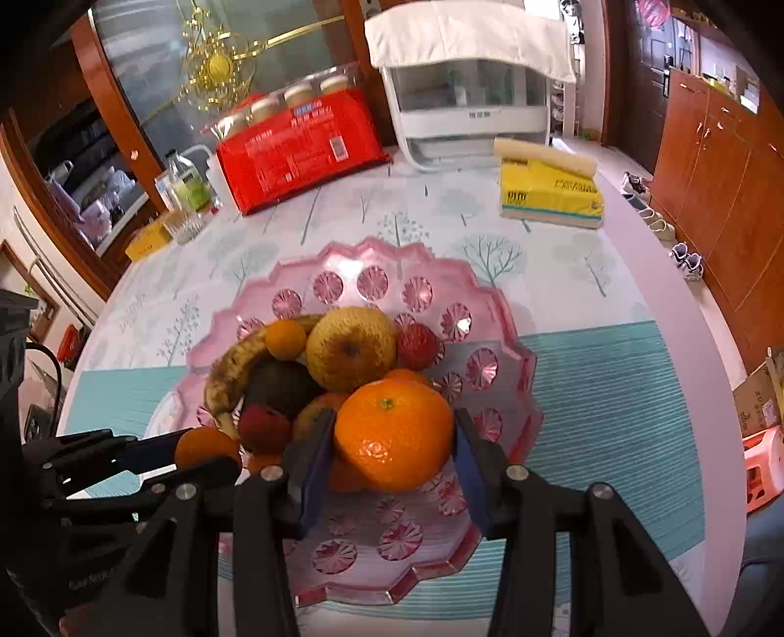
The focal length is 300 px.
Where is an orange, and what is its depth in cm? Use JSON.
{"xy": [393, 428], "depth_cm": 9.6}
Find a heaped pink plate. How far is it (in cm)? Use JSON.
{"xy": [371, 545], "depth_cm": 15.0}
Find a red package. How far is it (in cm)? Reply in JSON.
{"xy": [308, 144], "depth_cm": 43.0}
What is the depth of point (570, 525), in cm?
6.1
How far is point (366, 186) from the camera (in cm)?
45.7
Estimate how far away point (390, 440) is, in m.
0.094
